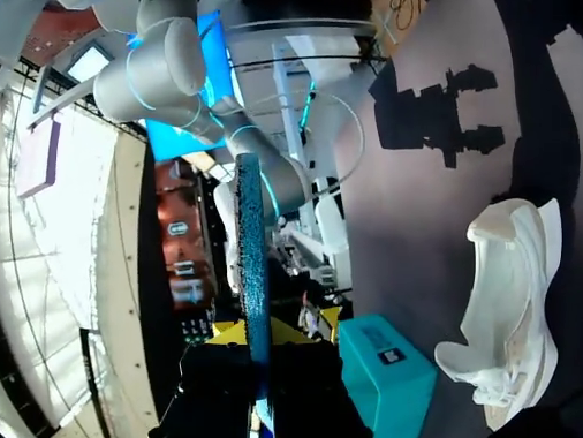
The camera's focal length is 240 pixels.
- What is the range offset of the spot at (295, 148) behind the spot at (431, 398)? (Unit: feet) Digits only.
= 6.1
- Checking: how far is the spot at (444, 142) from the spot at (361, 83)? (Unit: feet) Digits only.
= 7.0
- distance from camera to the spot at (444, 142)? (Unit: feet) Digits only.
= 1.1
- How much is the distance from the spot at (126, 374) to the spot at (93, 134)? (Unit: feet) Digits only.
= 18.4
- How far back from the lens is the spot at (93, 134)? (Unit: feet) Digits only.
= 12.1
